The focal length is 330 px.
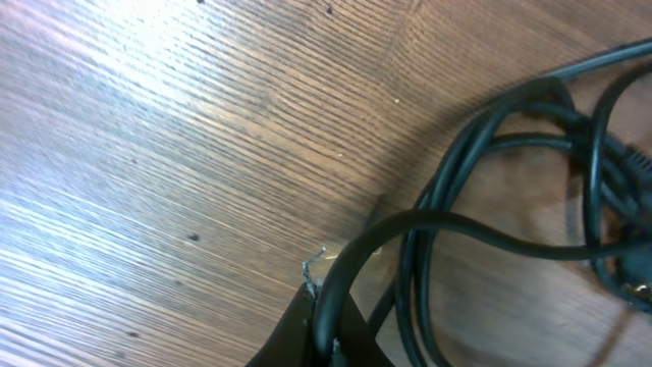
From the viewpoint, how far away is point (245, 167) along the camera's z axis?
0.142 meters

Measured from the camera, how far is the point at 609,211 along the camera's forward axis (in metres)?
0.155

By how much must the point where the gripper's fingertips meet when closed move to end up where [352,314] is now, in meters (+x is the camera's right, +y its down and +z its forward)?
(0.007, -0.005, -0.022)

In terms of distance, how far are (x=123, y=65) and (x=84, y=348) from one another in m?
0.130

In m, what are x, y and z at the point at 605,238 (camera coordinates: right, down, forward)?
(0.135, 0.026, 0.158)

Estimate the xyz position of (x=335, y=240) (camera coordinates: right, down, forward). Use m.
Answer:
(0.004, 0.025, 0.150)

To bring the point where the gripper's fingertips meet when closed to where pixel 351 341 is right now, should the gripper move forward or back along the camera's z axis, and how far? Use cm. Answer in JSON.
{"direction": "back", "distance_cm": 3.3}

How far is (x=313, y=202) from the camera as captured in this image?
14.7 centimetres

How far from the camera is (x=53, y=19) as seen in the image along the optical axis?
0.418 feet

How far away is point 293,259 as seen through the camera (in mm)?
151

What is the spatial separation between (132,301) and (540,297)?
0.195 metres

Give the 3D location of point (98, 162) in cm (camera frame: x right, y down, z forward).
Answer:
(-9.6, -0.9, 13.8)

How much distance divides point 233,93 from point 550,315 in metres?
0.185

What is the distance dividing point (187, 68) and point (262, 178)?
5.4 cm

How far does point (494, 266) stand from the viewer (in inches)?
6.19

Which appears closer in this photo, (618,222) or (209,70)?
(209,70)

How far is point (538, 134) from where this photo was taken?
5.65 inches

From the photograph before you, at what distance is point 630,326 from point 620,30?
0.145m

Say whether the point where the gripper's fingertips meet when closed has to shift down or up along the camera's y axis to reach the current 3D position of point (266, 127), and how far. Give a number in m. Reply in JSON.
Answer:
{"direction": "up", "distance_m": 0.058}

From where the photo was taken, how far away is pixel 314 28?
13.3cm

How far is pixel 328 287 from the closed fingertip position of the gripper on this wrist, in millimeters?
21

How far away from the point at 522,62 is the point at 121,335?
218mm

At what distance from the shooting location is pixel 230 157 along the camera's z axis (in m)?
0.141

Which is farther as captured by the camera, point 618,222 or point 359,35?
point 618,222
